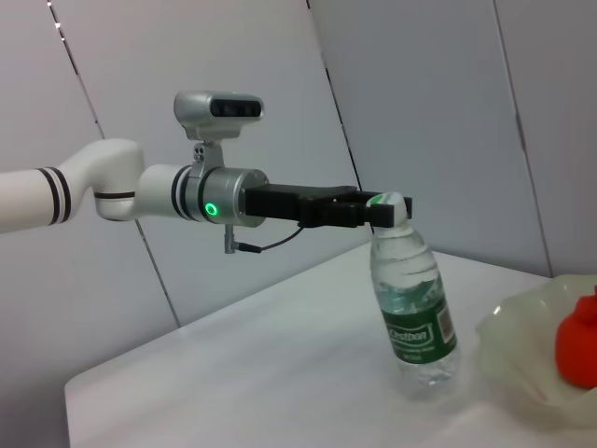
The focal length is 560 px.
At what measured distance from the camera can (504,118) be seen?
28.02 inches

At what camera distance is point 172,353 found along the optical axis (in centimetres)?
82.2

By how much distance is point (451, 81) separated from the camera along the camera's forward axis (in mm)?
766

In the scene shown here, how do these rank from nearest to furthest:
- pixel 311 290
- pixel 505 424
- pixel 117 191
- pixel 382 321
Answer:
pixel 505 424 → pixel 117 191 → pixel 382 321 → pixel 311 290

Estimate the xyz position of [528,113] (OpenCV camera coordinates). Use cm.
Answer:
(26.6, -13.3, 67.8)

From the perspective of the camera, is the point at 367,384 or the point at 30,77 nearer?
the point at 367,384

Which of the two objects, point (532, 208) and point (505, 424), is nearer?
point (505, 424)

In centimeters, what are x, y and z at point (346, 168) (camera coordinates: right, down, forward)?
(7.8, -10.6, 105.0)

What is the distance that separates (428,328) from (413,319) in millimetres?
16

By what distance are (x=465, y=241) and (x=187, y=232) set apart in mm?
447

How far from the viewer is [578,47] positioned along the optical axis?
0.590 meters

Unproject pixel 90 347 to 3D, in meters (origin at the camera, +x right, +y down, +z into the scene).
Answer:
(-0.334, 0.191, 0.891)

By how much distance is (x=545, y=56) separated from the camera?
0.629m

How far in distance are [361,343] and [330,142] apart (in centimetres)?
45.7

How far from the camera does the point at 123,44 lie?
2.835 ft

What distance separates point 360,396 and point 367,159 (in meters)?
0.536

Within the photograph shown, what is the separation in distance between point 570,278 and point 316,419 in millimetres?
293

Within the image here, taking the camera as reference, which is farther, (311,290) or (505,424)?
(311,290)

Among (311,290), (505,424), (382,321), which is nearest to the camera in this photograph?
(505,424)

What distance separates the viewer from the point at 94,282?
0.879 m

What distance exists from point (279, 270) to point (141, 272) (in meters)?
0.241

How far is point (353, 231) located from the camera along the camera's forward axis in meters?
1.073

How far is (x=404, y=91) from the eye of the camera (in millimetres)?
858
